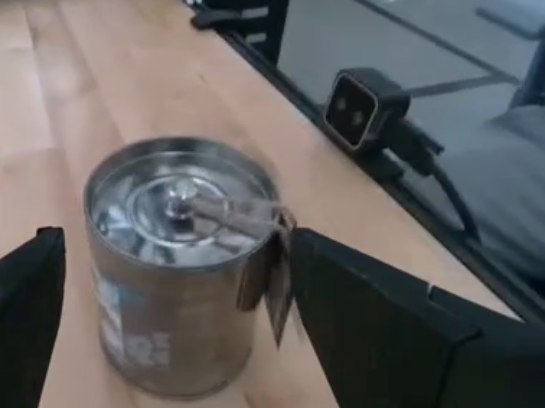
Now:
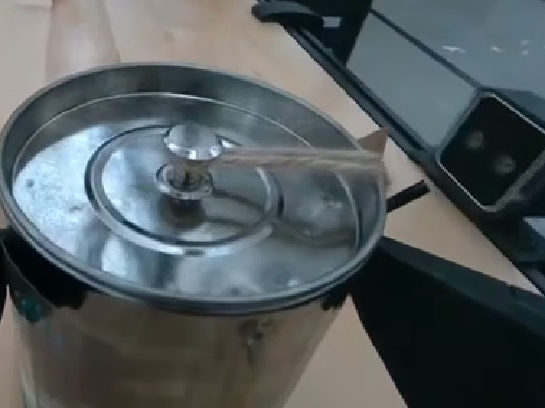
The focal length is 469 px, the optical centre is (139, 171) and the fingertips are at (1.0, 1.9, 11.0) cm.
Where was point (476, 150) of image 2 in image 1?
[343, 110]
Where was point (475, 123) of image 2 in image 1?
[339, 93]
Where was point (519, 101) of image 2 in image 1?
[361, 76]
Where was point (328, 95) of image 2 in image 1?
[256, 88]
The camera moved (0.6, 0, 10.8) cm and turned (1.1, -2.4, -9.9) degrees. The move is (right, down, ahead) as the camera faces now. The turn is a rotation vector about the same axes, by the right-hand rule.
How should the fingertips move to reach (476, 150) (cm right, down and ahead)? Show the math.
In image 1: (343, 110)
Lens distortion: small
With the camera's turn undone = (343, 110) rotated by (-1.1, 2.4, 9.9) degrees = (373, 156)
Disparity in x = 373 - 476 = -103 px
Pixels from centre = 373 - 139 = 234 px
Depth = (focal length * move right - pixels from centre * move ahead) / disparity = (469 * 0.6 - 234 * 10.8) / (-103) = (281.4 - 2527.2) / (-103) = -2245.8 / (-103) = 21.8 cm
Right of the camera: about 15.9 cm
Down from the camera: about -1.0 cm
Offset = (right, down, depth) - fingertips = (15.9, -1.0, 21.8) - (1.0, 1.9, 11.0) = (14.9, -2.9, 10.8) cm
Is that point where the fingertips would close? no
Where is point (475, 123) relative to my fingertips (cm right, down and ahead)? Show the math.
In image 1: (339, 93)
Lens distortion: small
With the camera's turn undone = (339, 93) rotated by (-1.1, 2.4, 9.9) degrees = (372, 139)
Disparity in x = 372 - 475 = -103 px
Pixels from centre = 372 - 139 = 233 px
Depth = (focal length * move right - pixels from centre * move ahead) / disparity = (469 * 0.6 - 233 * 10.8) / (-103) = (281.4 - 2516.4) / (-103) = -2235 / (-103) = 21.7 cm
Right of the camera: about 15.7 cm
Down from the camera: about -2.3 cm
Offset = (right, down, depth) - fingertips = (15.7, -2.3, 21.7) - (1.0, 1.9, 11.0) = (14.7, -4.2, 10.7) cm
Is that point where the fingertips would close? no
